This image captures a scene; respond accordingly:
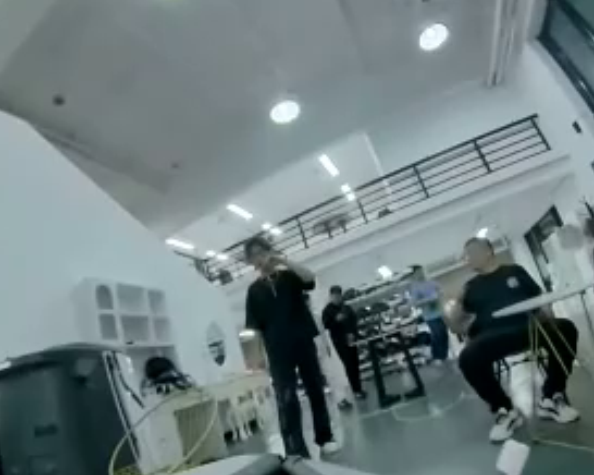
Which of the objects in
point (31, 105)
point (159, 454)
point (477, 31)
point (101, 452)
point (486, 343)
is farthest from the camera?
point (477, 31)

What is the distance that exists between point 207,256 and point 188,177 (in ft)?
6.085

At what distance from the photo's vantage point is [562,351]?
130.8cm

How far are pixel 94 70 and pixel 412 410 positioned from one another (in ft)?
20.027

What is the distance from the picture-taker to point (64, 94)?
452.1 cm

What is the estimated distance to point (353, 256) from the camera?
605.7cm

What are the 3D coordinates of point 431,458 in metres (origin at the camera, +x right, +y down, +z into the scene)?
(0.729, 1.146, 1.431)

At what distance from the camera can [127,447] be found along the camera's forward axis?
45.96 inches

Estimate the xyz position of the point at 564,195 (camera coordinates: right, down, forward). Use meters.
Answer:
(4.928, -0.931, 5.198)

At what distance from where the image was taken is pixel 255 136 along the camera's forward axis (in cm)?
681.6

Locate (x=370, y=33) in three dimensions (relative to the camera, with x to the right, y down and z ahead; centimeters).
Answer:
(124.5, -348.2, 522.6)

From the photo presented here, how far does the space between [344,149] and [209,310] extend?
4.251 metres

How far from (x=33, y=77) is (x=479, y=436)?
661.8cm

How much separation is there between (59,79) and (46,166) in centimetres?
257.6

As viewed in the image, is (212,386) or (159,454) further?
(212,386)

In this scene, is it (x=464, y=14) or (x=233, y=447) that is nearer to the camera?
(x=233, y=447)

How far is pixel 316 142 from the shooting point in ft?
22.502

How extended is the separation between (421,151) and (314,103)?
225.7 centimetres

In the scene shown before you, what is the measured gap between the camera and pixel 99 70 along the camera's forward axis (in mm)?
4451

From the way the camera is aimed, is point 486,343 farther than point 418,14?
No

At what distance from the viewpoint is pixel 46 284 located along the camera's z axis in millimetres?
2279

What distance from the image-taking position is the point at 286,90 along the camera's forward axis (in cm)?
599.7

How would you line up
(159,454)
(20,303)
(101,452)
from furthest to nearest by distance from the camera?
(20,303) > (159,454) > (101,452)
